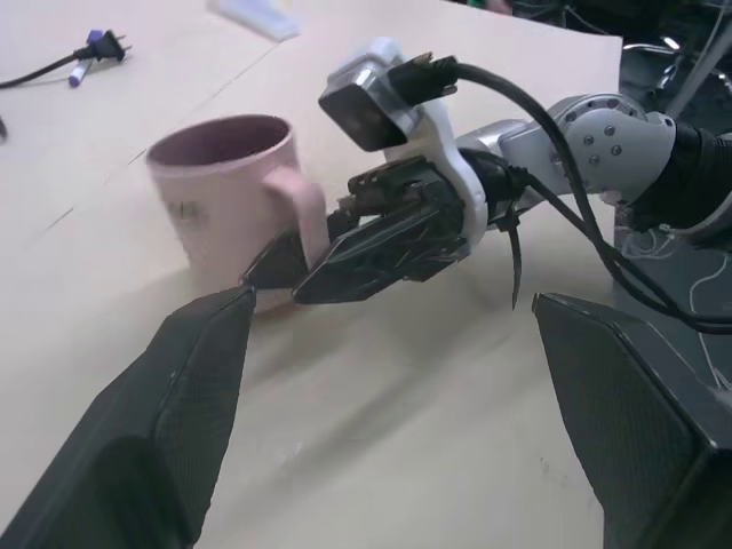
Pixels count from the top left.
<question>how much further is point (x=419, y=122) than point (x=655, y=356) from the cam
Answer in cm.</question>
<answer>14.3 cm</answer>
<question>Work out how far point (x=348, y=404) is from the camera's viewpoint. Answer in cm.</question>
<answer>24.8 cm</answer>
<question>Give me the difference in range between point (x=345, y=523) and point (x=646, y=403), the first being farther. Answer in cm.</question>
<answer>14.4 cm</answer>
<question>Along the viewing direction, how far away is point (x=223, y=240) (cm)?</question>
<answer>22.9 cm</answer>
